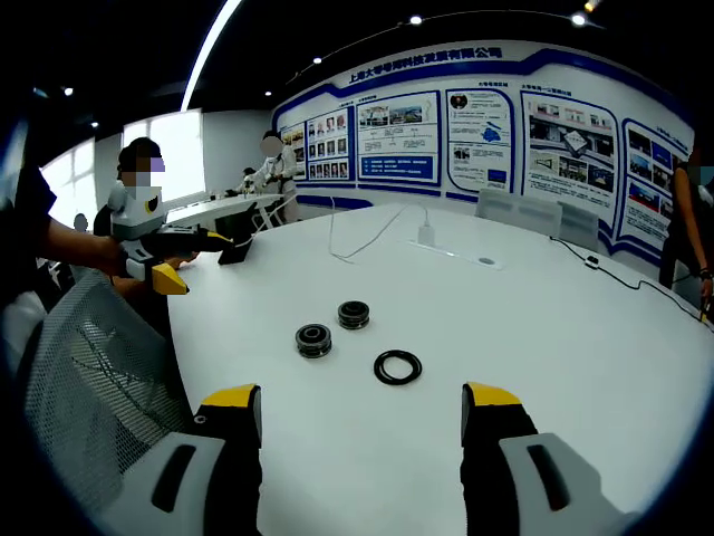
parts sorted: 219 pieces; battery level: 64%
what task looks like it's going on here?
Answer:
it looks like the gripper is about to handle the small round parts and ring on the table.
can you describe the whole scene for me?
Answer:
a gripper with yellow-tipped fingers is held over a white table that has two dark grooved round parts and a black ring on it. people are around the room, one of them at the left near another yellow-tipped device, and there's a mesh-backed chair by the table. the far wall is covered in blue and white display panels with chinese text and photos.
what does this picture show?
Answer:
a fisheye view of a white table with two dark round metal-looking parts and a black ring on it, with gripper fingers in front and people and wall posters in the background.
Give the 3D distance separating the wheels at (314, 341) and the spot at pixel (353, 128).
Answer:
~3.08 meters
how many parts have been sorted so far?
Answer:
219 pieces
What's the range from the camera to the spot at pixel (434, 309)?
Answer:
Roughly 0.34 meters.
